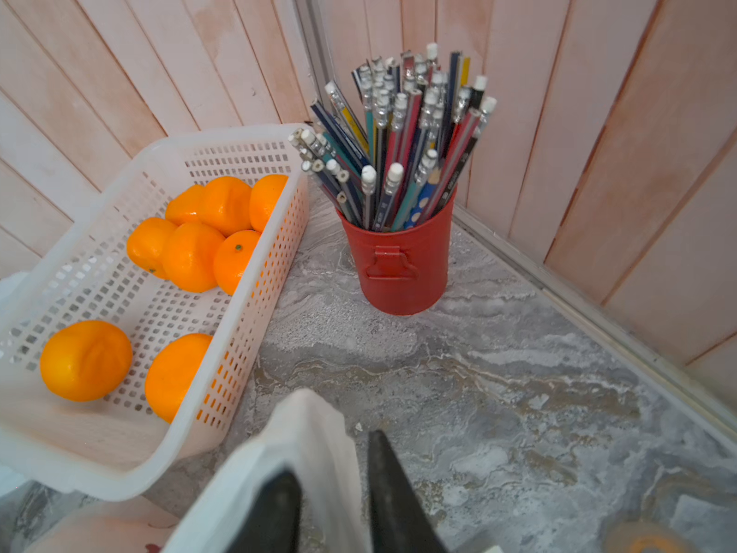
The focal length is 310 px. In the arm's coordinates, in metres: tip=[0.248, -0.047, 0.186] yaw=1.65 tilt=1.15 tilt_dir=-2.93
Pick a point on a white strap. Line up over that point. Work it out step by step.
White strap: pixel (305, 432)
Where the gripper would land: (406, 500)
Error right in the picture: about -0.010 m
Error up in the picture: about 0.004 m
Picture right, in the arm's axes = (cos(yaw), sin(yaw)) = (cos(1.65), sin(1.65)) = (-0.079, 0.997)
Picture up, in the arm's axes = (-sin(yaw), cos(yaw)) = (-0.997, -0.079)
Move = error right * picture right + error up * picture up = -0.010 * (-0.079, 0.997) + 0.004 * (-0.997, -0.079) = (-0.003, -0.010) m
Target = tip + move = (0.248, -0.047) + (-0.003, -0.010) = (0.245, -0.057) m
Distance to move = sqrt((-0.003)^2 + (-0.010)^2) = 0.010 m
Lined up already (within 0.02 m)? 0.010 < 0.02, so yes
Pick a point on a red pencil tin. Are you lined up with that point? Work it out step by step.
Red pencil tin: pixel (402, 268)
Where the gripper would land: (406, 500)
Error right in the picture: about 0.023 m
Error up in the picture: about 0.138 m
Picture right, in the arm's axes = (cos(yaw), sin(yaw)) = (cos(1.65), sin(1.65)) = (-0.079, 0.997)
Picture up, in the arm's axes = (-sin(yaw), cos(yaw)) = (-0.997, -0.079)
Move = error right * picture right + error up * picture up = 0.023 * (-0.079, 0.997) + 0.138 * (-0.997, -0.079) = (-0.139, 0.012) m
Target = tip + move = (0.248, -0.047) + (-0.139, 0.012) = (0.109, -0.035) m
Distance to move = sqrt((-0.139)^2 + 0.012^2) = 0.140 m
Lined up (within 0.02 m)? 0.140 >= 0.02, so no
